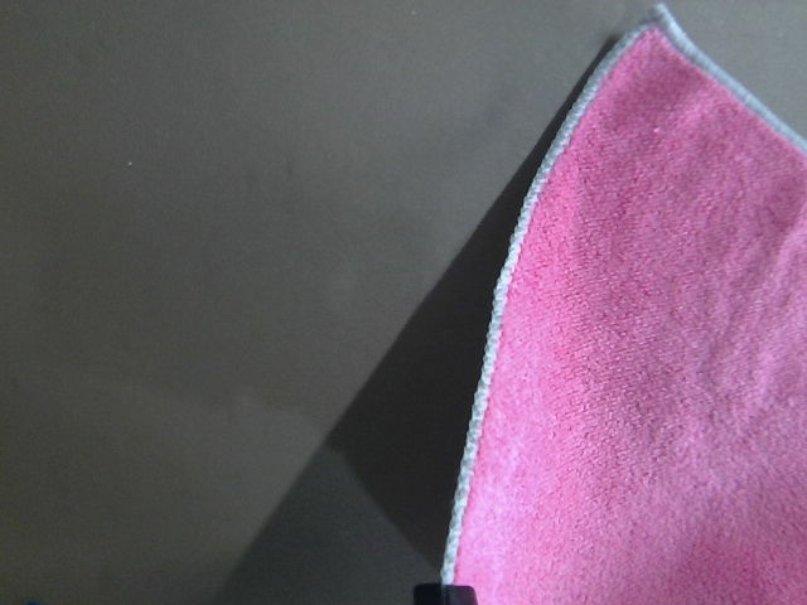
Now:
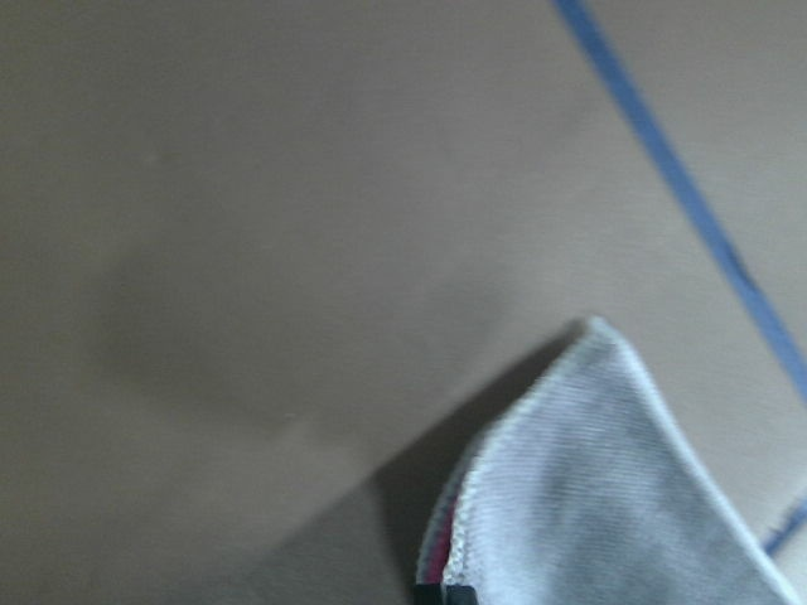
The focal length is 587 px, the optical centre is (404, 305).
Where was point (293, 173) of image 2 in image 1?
out of view
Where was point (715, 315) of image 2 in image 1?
out of view
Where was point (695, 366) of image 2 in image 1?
out of view
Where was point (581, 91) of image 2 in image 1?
out of view
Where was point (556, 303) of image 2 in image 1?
out of view
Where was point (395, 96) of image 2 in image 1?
out of view
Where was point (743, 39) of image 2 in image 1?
out of view
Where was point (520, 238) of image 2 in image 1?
out of view
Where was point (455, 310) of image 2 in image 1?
out of view
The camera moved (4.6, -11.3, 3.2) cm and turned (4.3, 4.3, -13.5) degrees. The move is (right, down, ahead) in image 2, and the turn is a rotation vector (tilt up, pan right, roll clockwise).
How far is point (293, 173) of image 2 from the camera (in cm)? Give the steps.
Match in image 1: out of view, so can't triangulate
Estimated depth ≈ 17.9 cm
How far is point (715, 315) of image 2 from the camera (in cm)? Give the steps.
Match in image 1: out of view, so can't triangulate
Estimated depth ≈ 22.6 cm
